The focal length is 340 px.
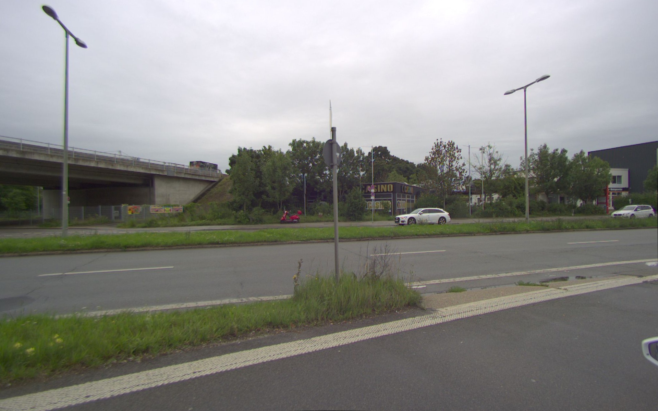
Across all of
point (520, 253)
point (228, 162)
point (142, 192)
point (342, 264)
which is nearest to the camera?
point (342, 264)

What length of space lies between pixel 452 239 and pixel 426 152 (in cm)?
2876

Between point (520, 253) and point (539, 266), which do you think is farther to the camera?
point (520, 253)

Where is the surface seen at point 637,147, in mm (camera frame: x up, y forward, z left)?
(11379, 65463, -59299)

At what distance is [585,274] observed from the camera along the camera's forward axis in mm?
7278

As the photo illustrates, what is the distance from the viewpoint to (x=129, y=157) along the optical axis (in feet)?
147

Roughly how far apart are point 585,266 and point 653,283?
6.44ft

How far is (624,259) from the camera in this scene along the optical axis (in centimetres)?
925

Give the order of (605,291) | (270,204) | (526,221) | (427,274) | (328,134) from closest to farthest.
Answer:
(328,134) < (605,291) < (427,274) < (526,221) < (270,204)

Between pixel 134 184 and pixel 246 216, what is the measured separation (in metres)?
27.3

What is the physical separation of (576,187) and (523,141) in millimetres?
33816

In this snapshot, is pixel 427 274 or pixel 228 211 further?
pixel 228 211

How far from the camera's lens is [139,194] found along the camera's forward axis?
4866 cm

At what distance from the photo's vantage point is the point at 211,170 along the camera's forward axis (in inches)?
2284

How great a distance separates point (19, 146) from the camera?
109 ft

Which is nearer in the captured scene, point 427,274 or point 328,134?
point 328,134

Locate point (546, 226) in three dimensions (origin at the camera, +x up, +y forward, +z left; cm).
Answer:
(-101, 1884, -1199)

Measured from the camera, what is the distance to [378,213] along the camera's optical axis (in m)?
36.3

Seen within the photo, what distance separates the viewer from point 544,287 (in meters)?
6.01

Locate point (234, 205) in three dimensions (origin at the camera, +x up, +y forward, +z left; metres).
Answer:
(0.26, 37.16, 10.68)

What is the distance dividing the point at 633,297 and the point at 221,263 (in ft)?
28.5

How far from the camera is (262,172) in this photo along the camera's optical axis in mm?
38055

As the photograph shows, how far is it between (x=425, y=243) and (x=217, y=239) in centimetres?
800
